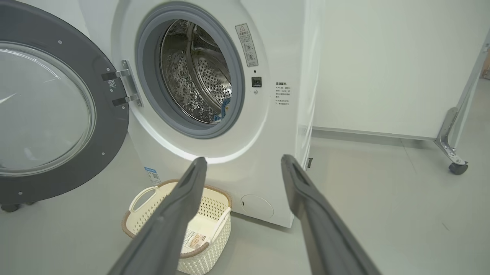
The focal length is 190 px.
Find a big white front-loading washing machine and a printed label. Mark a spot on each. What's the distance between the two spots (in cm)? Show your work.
Big white front-loading washing machine: pixel (211, 59), depth ≈ 75.6 cm
Printed label: pixel (242, 28), depth ≈ 36.9 cm
Gap in the image plane ≈ 15.7 cm
Depth gap = 75.6 − 36.9 = 38.7 cm
Distance = √(gap in the image plane² + depth gap²) = √(15.7² + 38.7²) = 41.8 cm
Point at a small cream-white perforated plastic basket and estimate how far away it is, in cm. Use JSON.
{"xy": [201, 224], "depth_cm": 64.4}
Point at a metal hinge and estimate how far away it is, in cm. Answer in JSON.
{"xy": [111, 75], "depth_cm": 51.0}
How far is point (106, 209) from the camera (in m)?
0.759
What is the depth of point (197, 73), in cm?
79.6
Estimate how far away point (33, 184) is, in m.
0.440
